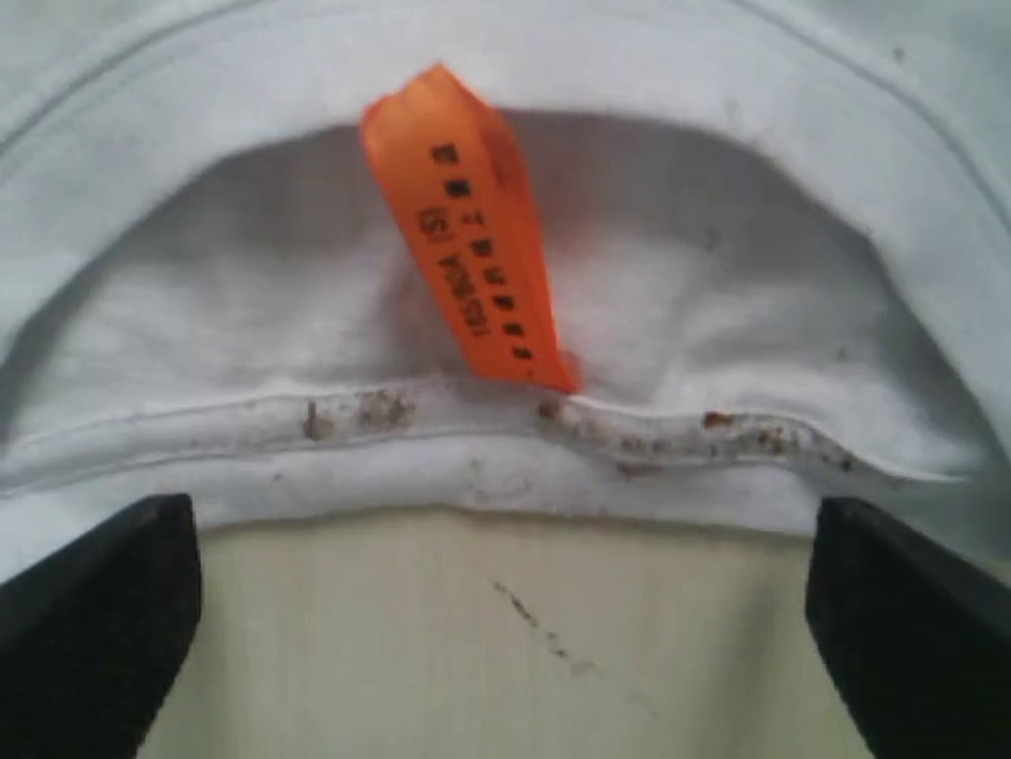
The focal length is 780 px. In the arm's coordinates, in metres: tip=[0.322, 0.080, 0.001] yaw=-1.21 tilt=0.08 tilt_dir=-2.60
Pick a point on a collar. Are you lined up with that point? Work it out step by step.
Collar: at (474, 441)
Going straight down, the gripper lands at: (511, 494)
Error right in the image ≈ -0.006 m
Error up in the image ≈ 0.011 m
Image right, in the arm's axes = (cos(yaw), sin(yaw)) = (cos(-1.21), sin(-1.21)) = (0.353, -0.936)
Image up, in the arm's axes = (-sin(yaw), cos(yaw)) = (0.936, 0.353)
Move = error right × image right + error up × image up = -0.006 × (0.353, -0.936) + 0.011 × (0.936, 0.353) = (0.008, 0.009) m
Target = tip + move = (0.322, 0.080) + (0.008, 0.009) = (0.330, 0.089) m
Length of the move = √(0.008² + 0.009²) = 0.012 m
Lined up (within 0.02 m)? 0.012 < 0.02, so yes
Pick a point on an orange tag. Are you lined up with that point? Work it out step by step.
Orange tag: at (474, 237)
Going straight down, the gripper lands at: (511, 494)
Error right in the image ≈ -0.005 m
Error up in the image ≈ 0.049 m
Image right, in the arm's axes = (cos(yaw), sin(yaw)) = (cos(-1.21), sin(-1.21)) = (0.353, -0.936)
Image up, in the arm's axes = (-sin(yaw), cos(yaw)) = (0.936, 0.353)
Move = error right × image right + error up × image up = -0.005 × (0.353, -0.936) + 0.049 × (0.936, 0.353) = (0.044, 0.022) m
Target = tip + move = (0.322, 0.080) + (0.044, 0.022) = (0.366, 0.102) m
Length of the move = √(0.044² + 0.022²) = 0.049 m
Lined up (within 0.02 m)? 0.049 ≥ 0.02, so no
